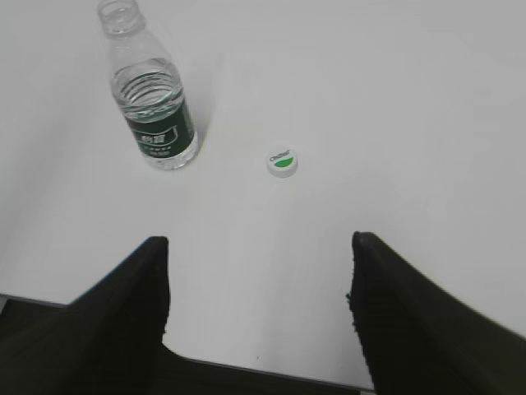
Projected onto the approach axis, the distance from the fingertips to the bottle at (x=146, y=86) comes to 24 centimeters.
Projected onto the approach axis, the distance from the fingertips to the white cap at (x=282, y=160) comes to 27 centimeters.
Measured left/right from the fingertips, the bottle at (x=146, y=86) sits 9 centimeters to the left.
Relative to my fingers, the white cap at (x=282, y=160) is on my right.
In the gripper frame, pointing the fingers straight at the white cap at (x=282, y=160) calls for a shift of 3 centimeters to the right and 7 centimeters down.
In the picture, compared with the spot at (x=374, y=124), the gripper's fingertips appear lower.
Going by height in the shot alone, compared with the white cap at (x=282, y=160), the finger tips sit lower.
